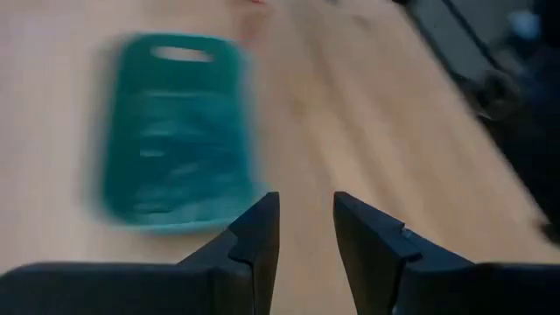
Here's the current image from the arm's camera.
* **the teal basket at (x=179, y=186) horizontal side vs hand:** left
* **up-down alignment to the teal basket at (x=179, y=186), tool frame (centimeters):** down by 4.0
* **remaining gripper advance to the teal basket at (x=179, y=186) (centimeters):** 10.6
